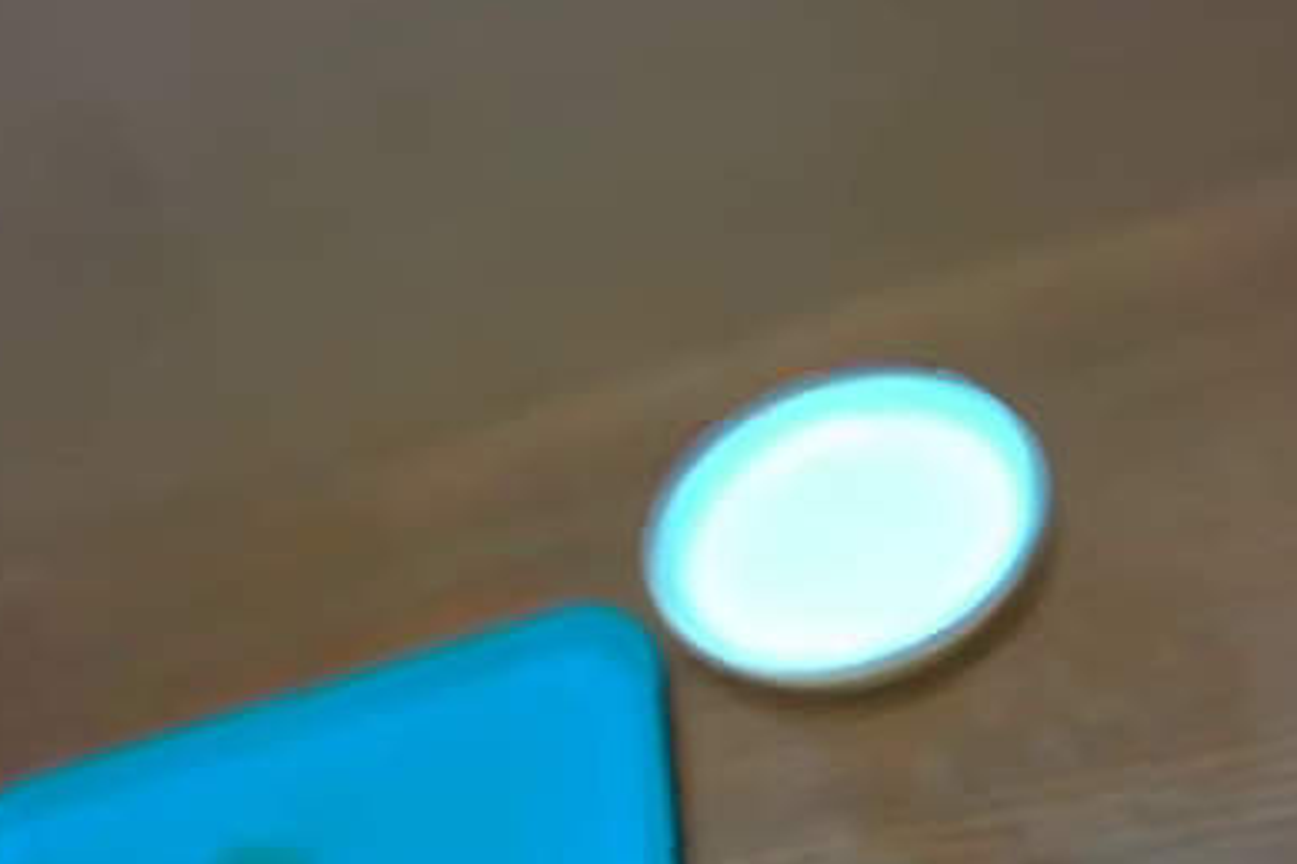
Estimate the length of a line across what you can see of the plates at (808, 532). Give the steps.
Physical span ≈ 19.1 cm
Opposite edges: (645, 532), (1045, 532)
Span in pixels = 1045 - 645 = 400 px
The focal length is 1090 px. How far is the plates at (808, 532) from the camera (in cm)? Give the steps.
Distance = focal length × physical span / span in pixels = 1090 × 19.1 / 400 = 52.0 cm
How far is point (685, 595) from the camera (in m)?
0.522
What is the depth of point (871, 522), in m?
0.529
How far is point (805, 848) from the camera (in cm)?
42.9
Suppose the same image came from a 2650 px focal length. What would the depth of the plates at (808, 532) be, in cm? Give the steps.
Distance = focal length × physical span / span in pixels = 2650 × 19.1 / 400 = 126.5 cm
